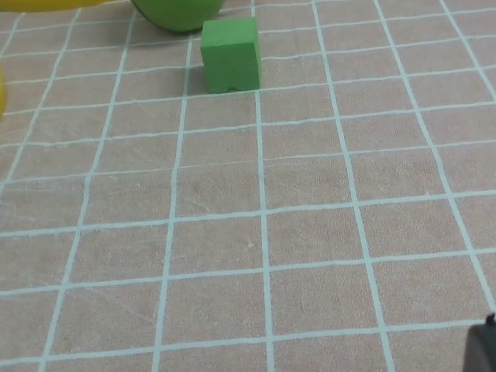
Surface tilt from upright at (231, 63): 0 deg
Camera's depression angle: 41 deg
